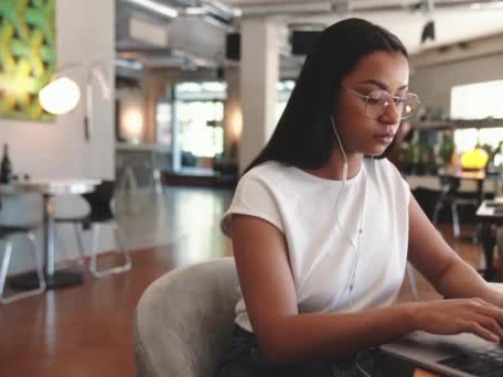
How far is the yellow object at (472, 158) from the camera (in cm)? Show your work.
Endpoints: (460, 158), (488, 158)
True size ≈ 29.1 cm
Apparent size = 488 - 460 = 28 px
Focal length ≈ 590 px
Depth = focal length · true size / apparent size = 590 · 29.1 / 28 = 613.2 cm
